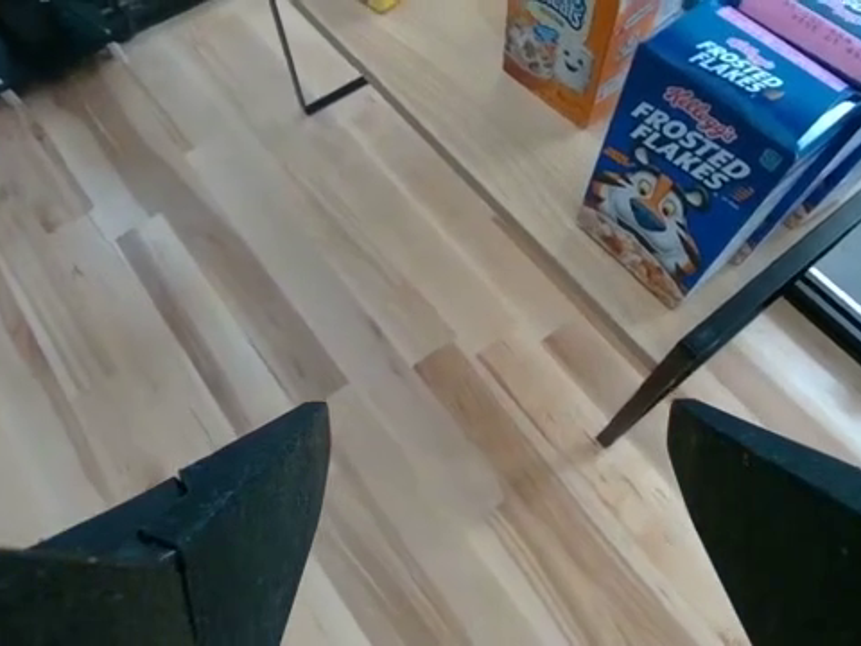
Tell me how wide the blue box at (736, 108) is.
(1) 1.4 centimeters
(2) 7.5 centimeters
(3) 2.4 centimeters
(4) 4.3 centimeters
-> (2) 7.5 centimeters
